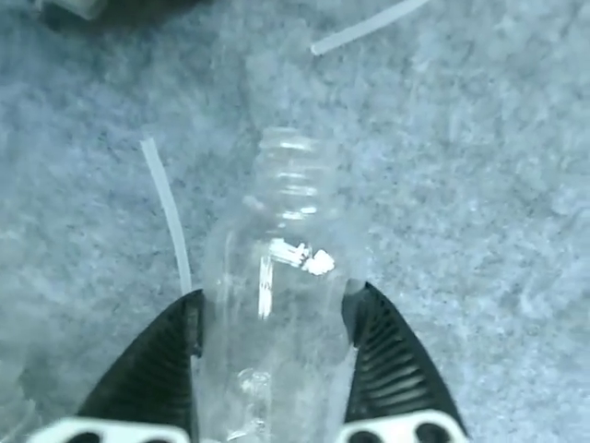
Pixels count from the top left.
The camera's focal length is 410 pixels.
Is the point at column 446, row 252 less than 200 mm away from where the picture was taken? yes
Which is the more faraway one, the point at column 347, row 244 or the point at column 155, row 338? the point at column 347, row 244
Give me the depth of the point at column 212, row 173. about 122 mm
